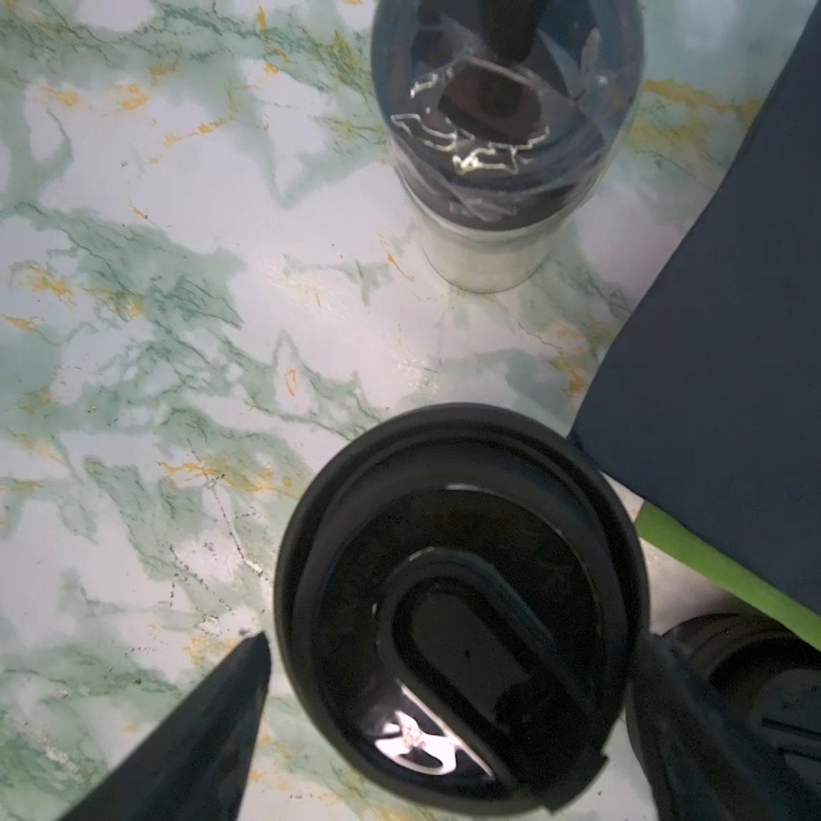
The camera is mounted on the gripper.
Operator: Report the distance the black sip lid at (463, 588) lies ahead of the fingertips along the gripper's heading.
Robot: 0.5 centimetres.
